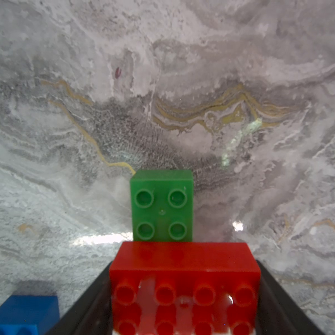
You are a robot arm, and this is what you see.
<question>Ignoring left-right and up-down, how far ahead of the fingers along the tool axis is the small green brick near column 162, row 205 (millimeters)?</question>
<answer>Something like 12 millimeters.</answer>
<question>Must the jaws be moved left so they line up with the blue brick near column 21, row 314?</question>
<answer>Yes.</answer>
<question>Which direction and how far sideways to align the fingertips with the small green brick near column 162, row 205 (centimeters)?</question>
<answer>Best guess: 1.1 centimeters to the left.</answer>
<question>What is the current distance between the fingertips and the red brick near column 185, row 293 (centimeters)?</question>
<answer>approx 1.8 centimeters</answer>
